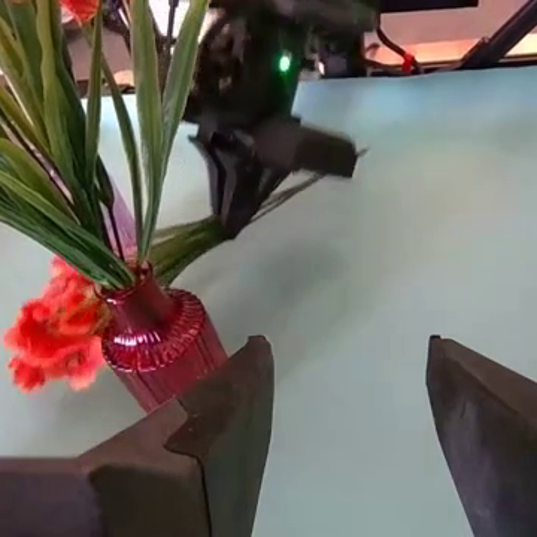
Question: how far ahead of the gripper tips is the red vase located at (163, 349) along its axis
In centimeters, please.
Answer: 12.5 centimeters

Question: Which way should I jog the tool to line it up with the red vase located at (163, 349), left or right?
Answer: Left

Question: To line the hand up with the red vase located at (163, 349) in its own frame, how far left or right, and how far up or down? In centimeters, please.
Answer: 8.6 centimeters to the left, 6.7 centimeters down

